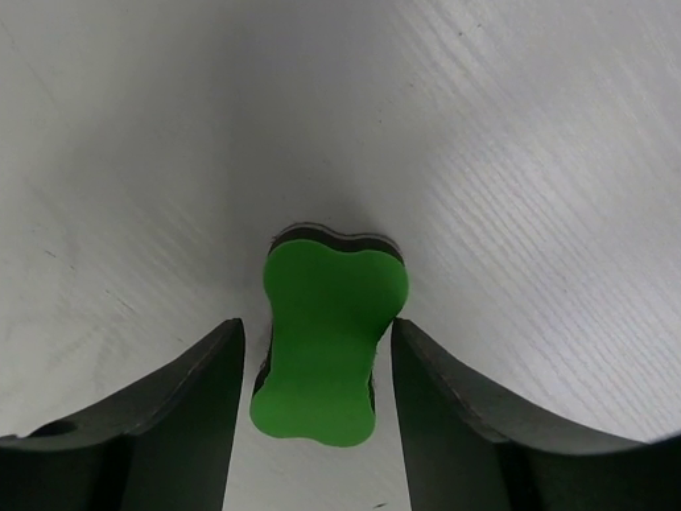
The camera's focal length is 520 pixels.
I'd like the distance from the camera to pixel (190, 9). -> 13.3 cm
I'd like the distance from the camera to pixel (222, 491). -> 12.1 cm
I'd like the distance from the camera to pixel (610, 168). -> 14.5 cm
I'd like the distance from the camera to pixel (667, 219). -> 15.0 cm
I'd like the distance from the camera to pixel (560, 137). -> 14.2 cm
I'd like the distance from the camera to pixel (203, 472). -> 9.8 cm
